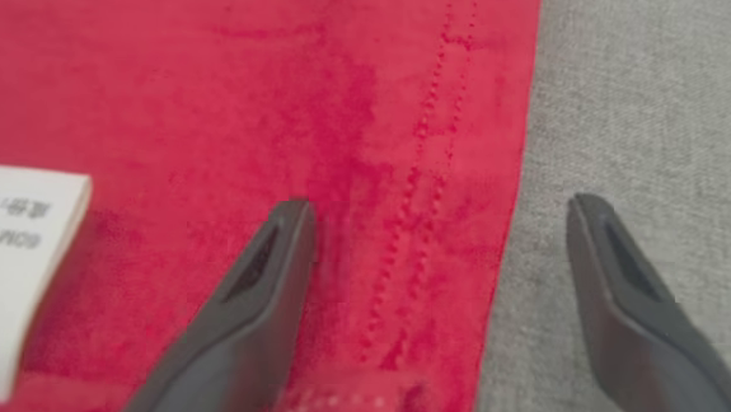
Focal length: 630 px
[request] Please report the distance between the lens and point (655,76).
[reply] about 13.3 cm
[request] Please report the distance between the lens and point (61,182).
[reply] about 9.3 cm
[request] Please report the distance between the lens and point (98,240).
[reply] about 10.4 cm
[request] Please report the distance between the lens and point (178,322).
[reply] about 9.7 cm
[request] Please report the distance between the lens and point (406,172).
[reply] about 10.6 cm
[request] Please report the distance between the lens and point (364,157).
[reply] about 10.9 cm
